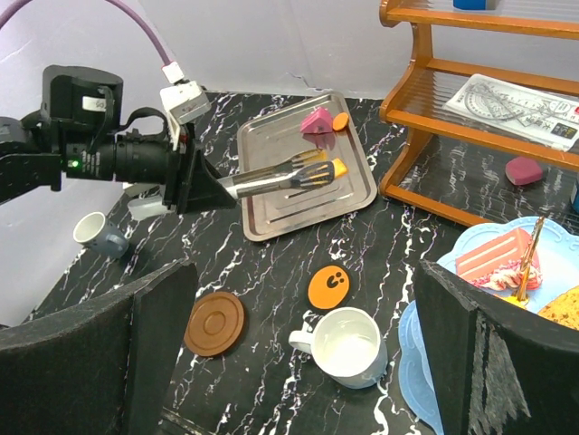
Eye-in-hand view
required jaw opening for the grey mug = 6.2 cm
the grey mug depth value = 73.4 cm
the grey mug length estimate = 10.3 cm
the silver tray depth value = 75.2 cm
